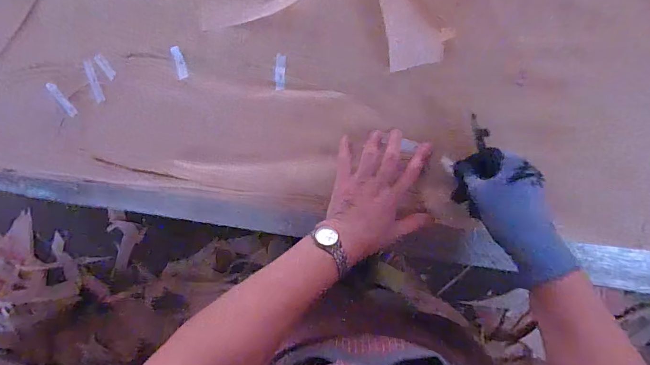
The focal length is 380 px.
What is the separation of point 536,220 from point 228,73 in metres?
0.410

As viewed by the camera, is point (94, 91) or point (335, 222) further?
point (94, 91)

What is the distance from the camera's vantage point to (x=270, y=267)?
0.408 meters

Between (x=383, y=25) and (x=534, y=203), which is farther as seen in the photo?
(x=383, y=25)

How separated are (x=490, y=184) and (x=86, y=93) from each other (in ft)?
1.847

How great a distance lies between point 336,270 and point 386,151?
0.507ft

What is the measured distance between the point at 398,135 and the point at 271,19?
226mm

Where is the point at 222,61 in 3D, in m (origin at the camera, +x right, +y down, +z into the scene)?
(-0.139, -0.165, 0.510)

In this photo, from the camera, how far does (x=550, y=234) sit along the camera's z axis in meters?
0.398

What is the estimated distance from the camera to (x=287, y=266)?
404 millimetres

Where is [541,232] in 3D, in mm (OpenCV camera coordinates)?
(218, 51, 399)

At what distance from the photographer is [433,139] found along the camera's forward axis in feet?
1.586

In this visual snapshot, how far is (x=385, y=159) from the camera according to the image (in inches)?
18.34

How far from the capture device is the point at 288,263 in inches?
16.03

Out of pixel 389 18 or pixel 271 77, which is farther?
pixel 271 77

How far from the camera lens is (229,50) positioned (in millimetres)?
507

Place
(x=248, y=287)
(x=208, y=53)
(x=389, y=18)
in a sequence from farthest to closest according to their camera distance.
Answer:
(x=208, y=53) > (x=389, y=18) > (x=248, y=287)

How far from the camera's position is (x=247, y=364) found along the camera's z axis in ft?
1.097

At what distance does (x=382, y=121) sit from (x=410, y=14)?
5.23 inches

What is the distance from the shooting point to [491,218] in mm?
418

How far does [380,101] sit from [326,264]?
220mm

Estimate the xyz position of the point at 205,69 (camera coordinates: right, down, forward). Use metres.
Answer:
(-0.164, -0.155, 0.512)

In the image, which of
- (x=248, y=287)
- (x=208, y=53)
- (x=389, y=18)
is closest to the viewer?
(x=248, y=287)
